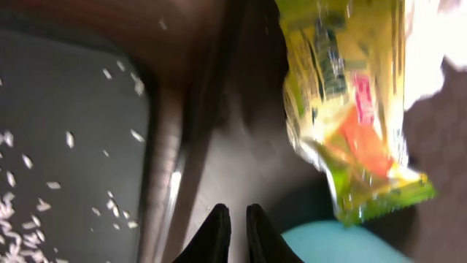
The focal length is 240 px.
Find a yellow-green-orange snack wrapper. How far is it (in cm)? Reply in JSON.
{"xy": [350, 109], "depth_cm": 12.0}
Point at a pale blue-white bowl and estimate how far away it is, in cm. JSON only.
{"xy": [343, 245], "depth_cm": 15.1}
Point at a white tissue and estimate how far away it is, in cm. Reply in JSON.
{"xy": [438, 44], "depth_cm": 9.7}
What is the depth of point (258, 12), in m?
0.109
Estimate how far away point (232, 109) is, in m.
0.122
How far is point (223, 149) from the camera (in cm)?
12.9
